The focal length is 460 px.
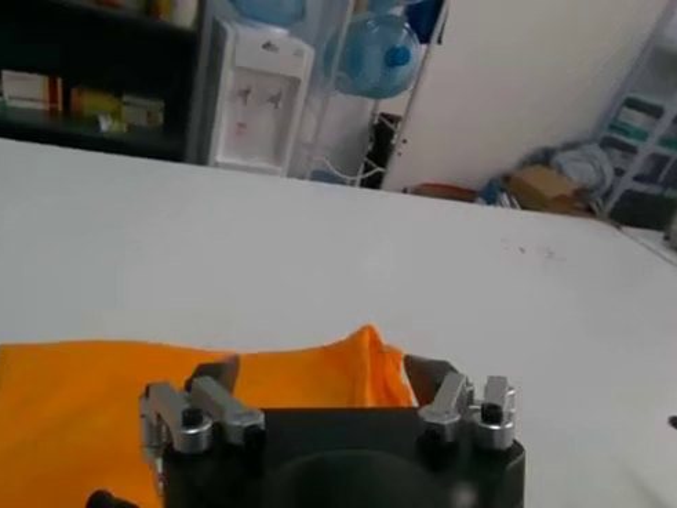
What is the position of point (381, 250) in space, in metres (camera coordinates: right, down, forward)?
(0.050, -0.004, 0.560)

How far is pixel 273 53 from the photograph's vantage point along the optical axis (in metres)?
1.41

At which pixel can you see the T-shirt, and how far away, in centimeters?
[108,406], 26.5 centimeters

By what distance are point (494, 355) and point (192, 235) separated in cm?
32.3

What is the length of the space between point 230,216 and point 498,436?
42.0 cm

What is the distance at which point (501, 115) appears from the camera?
228.2 centimetres

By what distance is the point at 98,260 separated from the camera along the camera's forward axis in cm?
38.7

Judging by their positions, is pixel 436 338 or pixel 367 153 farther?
pixel 367 153

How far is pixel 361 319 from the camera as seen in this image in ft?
1.41

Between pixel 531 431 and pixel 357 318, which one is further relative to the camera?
pixel 357 318

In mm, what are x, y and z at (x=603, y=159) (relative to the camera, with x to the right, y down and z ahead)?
(1366, -488, 2470)

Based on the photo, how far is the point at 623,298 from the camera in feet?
2.14

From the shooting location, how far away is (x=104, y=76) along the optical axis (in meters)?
1.58

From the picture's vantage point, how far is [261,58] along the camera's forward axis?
1.41m

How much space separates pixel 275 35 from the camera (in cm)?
143.7

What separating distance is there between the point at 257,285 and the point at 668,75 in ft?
9.09

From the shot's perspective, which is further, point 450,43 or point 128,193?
point 450,43

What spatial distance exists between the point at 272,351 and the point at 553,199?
7.097 ft
